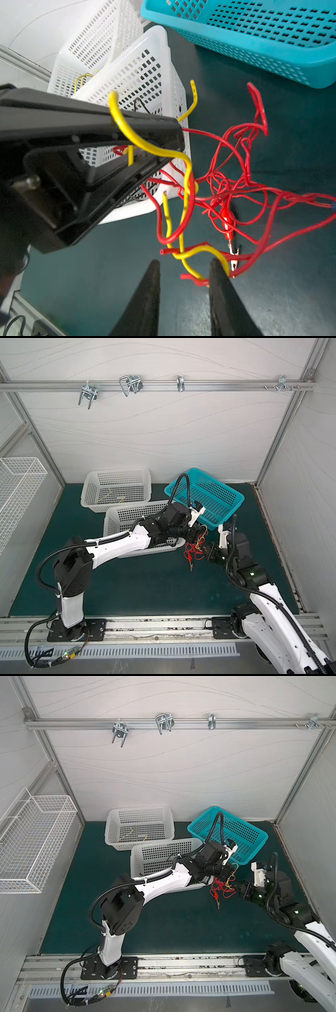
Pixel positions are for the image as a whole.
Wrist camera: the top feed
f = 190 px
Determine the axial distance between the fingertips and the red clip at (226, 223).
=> 5.0 in
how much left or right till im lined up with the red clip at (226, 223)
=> 2.3 in to the right
